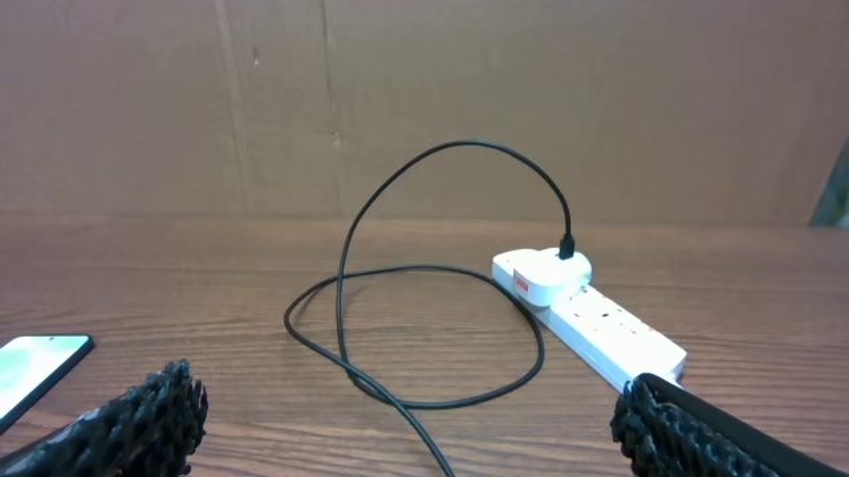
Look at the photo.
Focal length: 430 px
1. Along the line the hand is pointing, how far ahead of the fingertips does the phone at pixel (40, 358) lie?
8.5 in
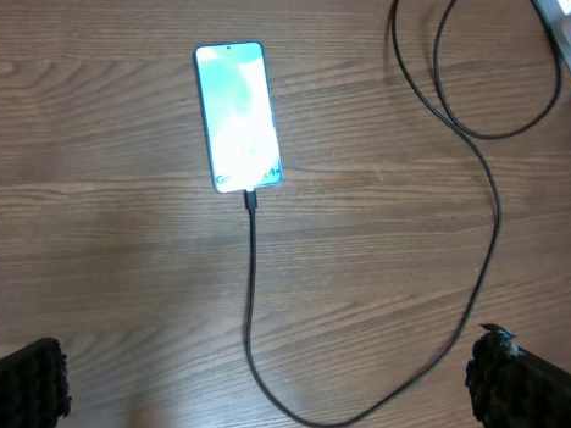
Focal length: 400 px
2. Along the line the hand is pointing, how far ahead of the fingertips does the phone at pixel (247, 166) lie?
13.6 in
